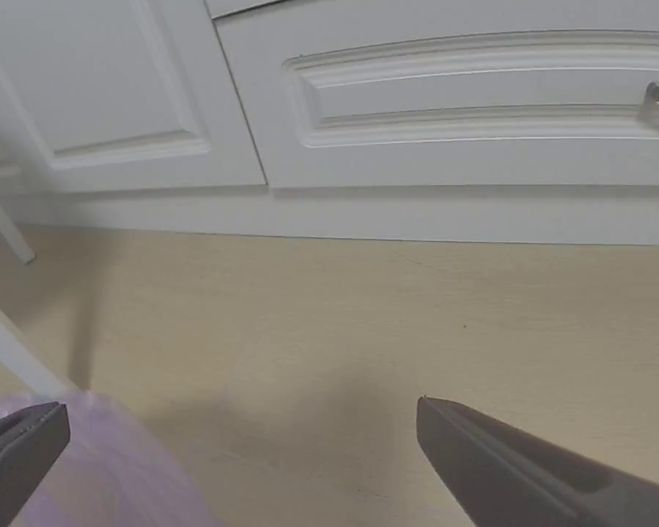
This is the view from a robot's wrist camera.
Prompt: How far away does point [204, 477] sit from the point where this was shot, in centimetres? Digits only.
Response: 27.4

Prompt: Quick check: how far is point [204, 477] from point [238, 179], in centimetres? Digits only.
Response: 29.7

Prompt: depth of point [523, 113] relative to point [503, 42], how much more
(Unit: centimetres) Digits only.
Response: 3.9

